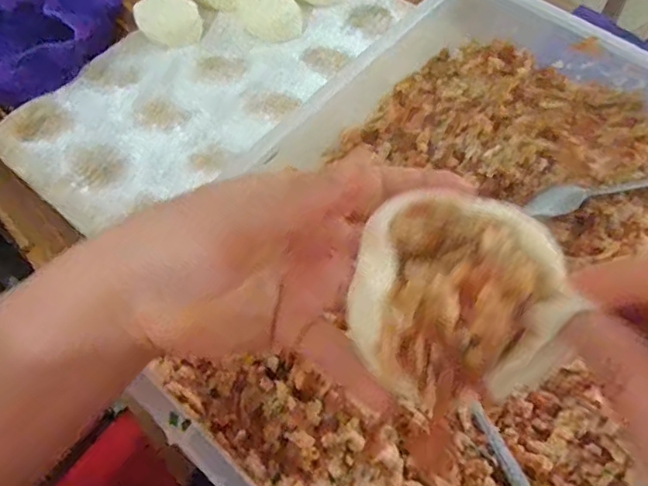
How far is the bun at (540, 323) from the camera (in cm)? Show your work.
Edges: (346, 304), (592, 304)
Physical span: about 8.1 cm
Apparent span = 592 - 346 = 246 px
Focal length: about 560 px
Distance from the camera = focal length * physical span / apparent span = 560 * 8.1 / 246 = 18.4 cm
